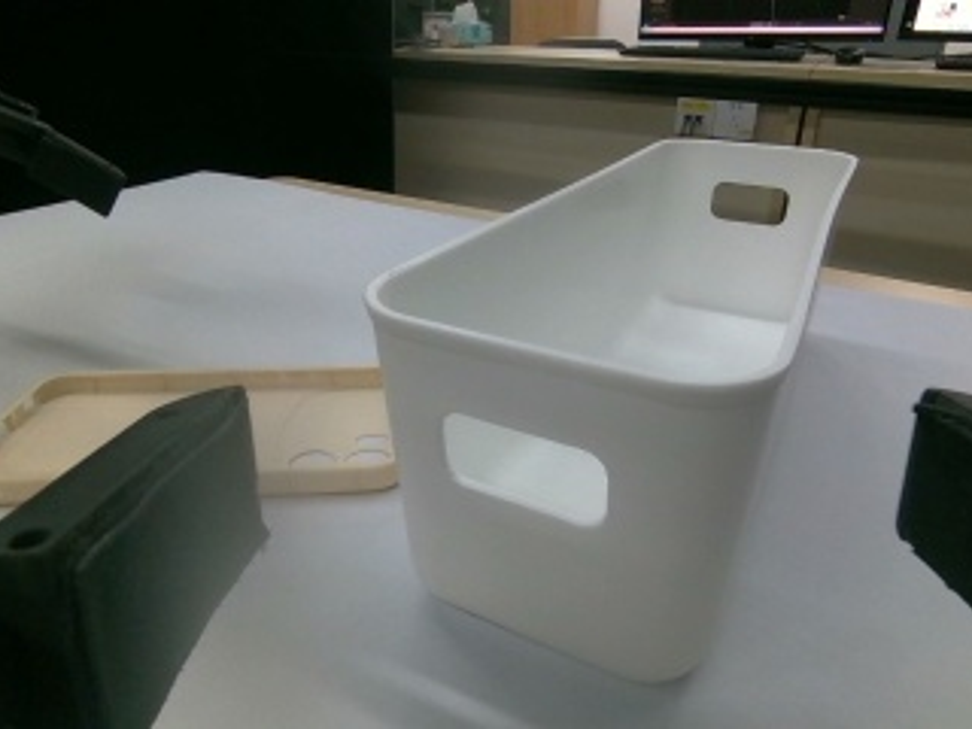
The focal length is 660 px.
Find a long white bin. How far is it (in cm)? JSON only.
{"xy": [590, 332], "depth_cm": 31.0}
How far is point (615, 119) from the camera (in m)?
1.537
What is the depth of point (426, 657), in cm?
17.8
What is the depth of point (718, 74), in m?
1.142
